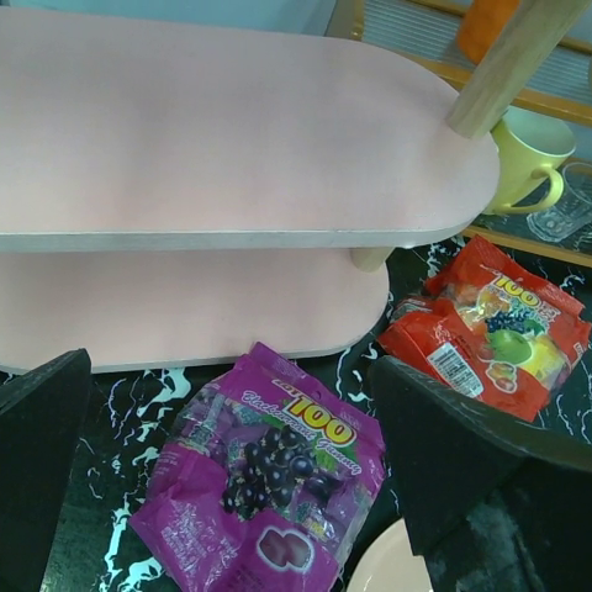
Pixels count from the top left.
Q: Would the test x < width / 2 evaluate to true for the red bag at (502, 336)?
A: No
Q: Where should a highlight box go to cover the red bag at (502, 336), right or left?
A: Right
